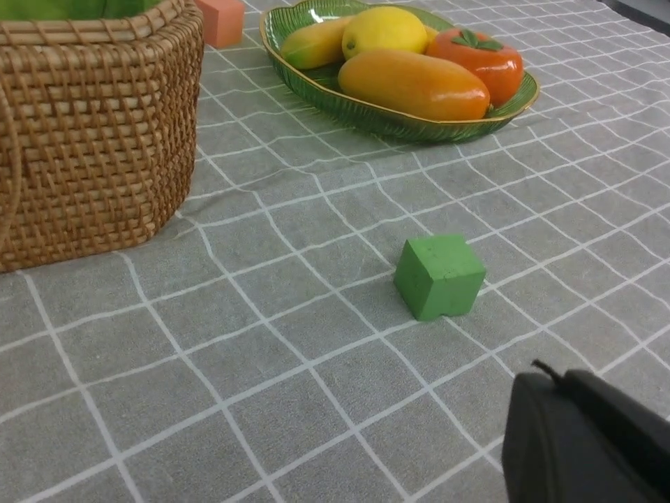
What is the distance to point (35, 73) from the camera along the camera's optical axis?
0.265m

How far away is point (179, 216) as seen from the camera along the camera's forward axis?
39.9 cm

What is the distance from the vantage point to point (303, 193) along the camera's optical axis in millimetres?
452

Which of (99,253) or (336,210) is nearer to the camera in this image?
(99,253)

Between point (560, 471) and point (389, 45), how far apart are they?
0.494 m

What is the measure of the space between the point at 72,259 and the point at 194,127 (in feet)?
0.332

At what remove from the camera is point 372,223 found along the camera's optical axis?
1.468 ft

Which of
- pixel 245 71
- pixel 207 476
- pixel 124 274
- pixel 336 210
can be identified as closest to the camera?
pixel 207 476

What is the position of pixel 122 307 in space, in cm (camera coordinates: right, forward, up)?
(-11.3, 33.2, -3.0)

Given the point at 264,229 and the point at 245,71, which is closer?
the point at 264,229

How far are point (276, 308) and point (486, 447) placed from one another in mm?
134

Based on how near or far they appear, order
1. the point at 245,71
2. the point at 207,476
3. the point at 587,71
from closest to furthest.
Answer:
1. the point at 207,476
2. the point at 245,71
3. the point at 587,71

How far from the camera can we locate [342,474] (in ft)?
0.926

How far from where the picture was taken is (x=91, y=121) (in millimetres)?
291

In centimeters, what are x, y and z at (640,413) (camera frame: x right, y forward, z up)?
(4.7, 10.0, -2.5)

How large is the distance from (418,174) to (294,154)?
0.101m

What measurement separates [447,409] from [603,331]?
0.142 m

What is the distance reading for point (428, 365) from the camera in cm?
34.8

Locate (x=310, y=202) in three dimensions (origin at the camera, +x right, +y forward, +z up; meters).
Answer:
(-0.018, 0.448, 0.035)

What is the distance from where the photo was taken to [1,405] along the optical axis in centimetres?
27.1

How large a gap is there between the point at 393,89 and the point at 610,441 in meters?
0.442

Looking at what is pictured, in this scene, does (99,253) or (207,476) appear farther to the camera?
(99,253)

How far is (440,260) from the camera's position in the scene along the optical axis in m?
0.372
